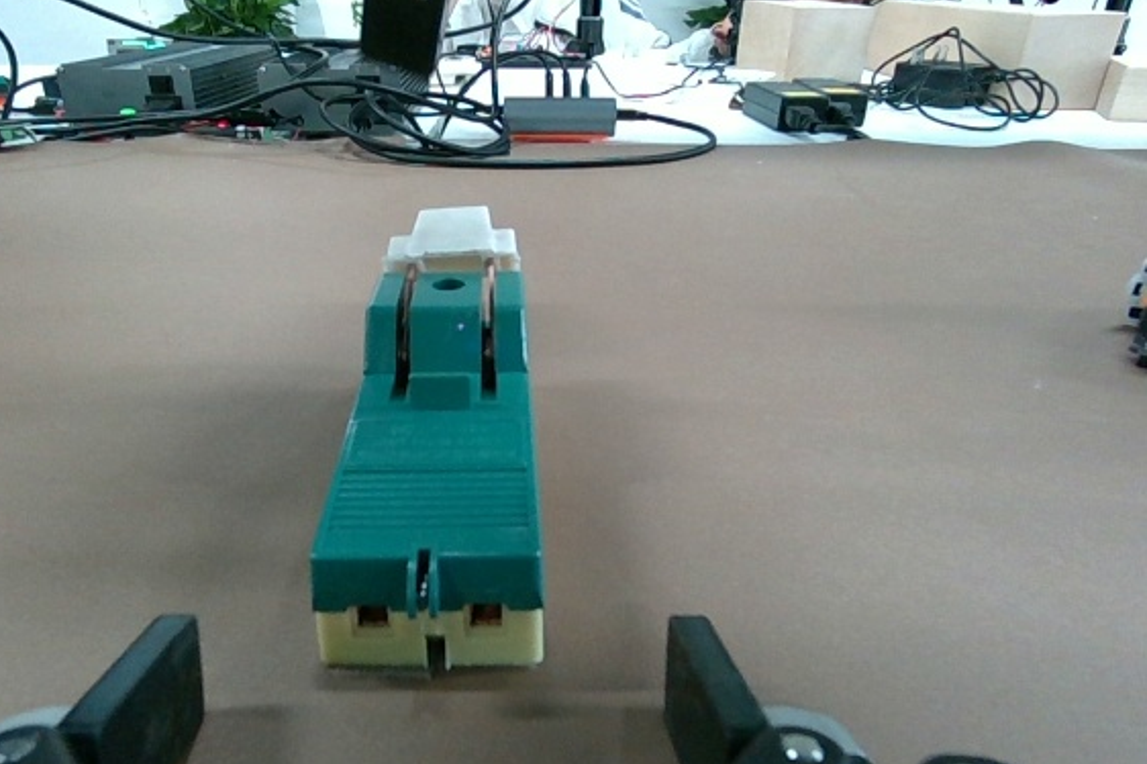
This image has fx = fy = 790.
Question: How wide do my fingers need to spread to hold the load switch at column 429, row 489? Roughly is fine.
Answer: Around 0.04 m

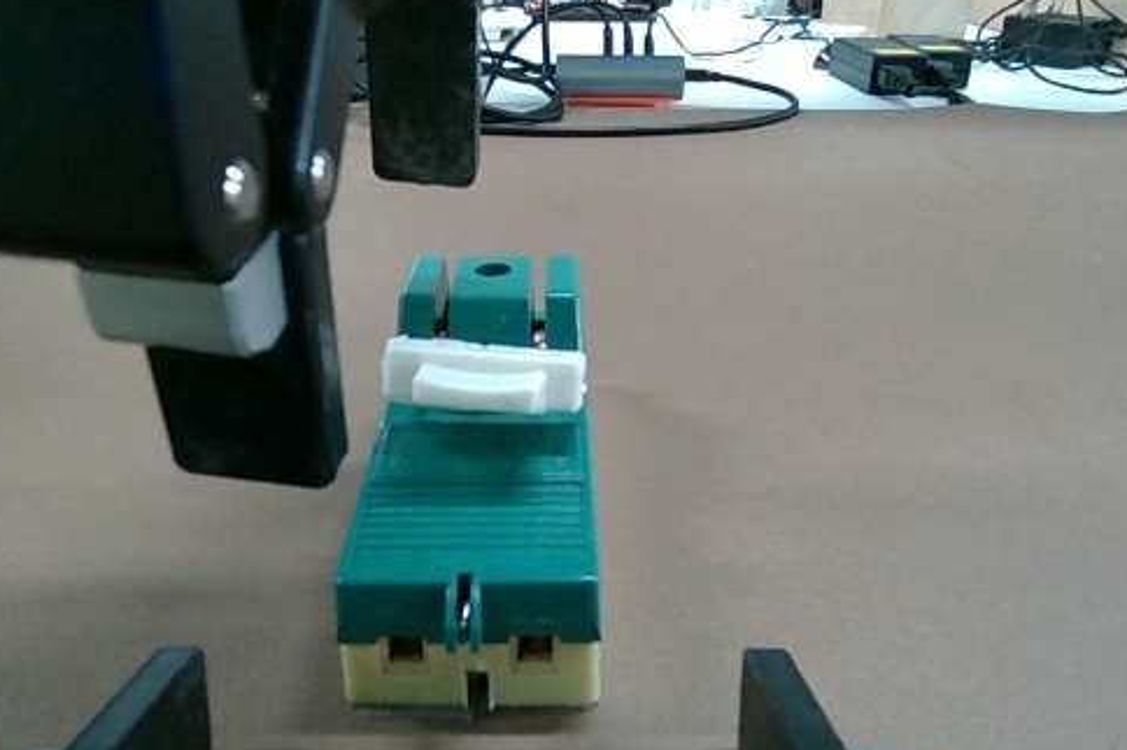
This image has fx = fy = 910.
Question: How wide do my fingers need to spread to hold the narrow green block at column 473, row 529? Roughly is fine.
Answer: Around 0.04 m

